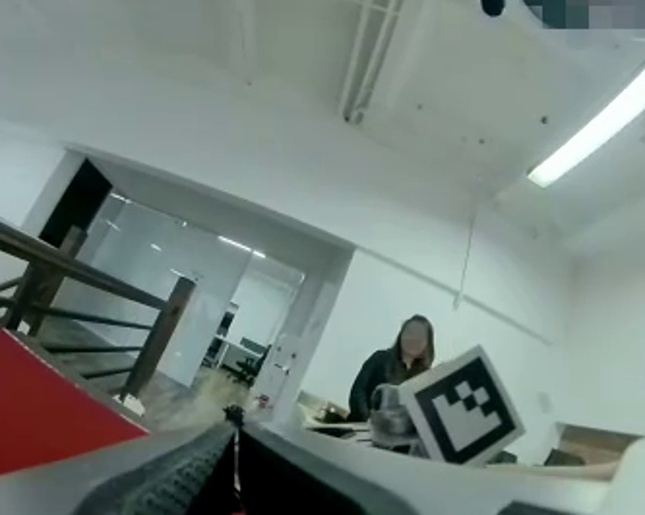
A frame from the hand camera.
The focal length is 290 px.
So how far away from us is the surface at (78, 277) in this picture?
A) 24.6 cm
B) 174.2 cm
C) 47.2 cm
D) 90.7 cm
D
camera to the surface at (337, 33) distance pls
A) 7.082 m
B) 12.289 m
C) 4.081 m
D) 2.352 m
D
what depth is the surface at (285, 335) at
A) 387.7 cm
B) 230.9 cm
A
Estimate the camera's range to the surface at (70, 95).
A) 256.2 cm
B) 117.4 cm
A
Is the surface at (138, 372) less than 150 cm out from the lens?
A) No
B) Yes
A
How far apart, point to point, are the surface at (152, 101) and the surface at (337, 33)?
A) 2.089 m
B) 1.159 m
A
